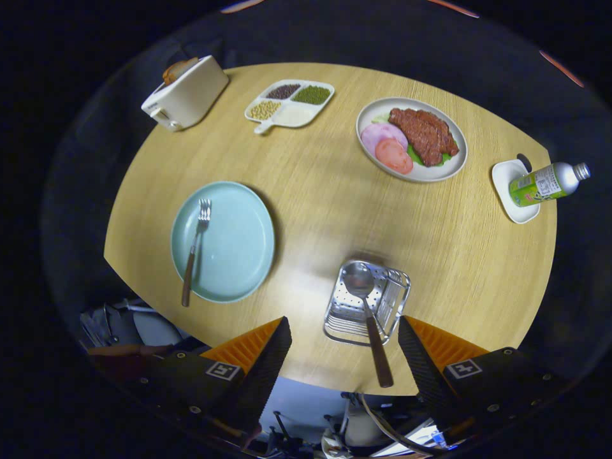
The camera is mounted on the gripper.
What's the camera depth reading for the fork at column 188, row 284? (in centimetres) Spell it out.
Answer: Twenty-eight centimetres
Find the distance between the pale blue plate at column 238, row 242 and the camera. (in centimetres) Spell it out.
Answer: Thirty-two centimetres
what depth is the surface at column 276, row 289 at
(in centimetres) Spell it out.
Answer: Thirty centimetres
